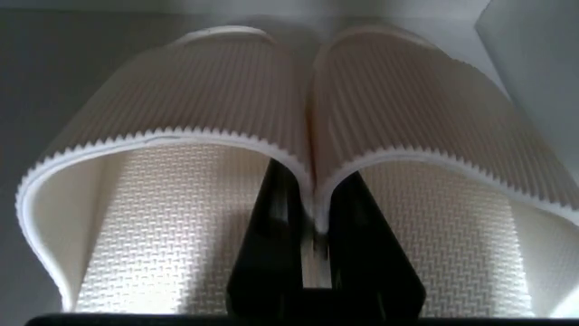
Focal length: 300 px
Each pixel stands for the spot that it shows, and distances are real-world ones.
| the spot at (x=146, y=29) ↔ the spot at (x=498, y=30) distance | 26.7 cm |
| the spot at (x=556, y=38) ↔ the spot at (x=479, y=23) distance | 8.4 cm |
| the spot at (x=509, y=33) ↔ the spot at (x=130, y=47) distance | 27.1 cm |
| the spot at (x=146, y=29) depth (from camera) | 23.1 cm |
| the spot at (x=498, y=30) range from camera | 21.8 cm |
